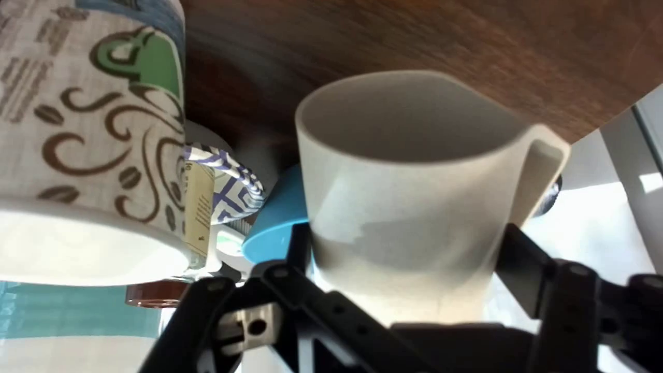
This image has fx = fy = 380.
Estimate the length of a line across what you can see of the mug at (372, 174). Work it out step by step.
True span ≈ 8.5 cm
Endpoints: (297, 133), (499, 244)
Span in pixels = √((499 - 297)² + (244 - 133)²) = 230 px
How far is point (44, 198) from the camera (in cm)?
9.3
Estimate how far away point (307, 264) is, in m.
0.13
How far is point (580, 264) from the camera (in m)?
0.12
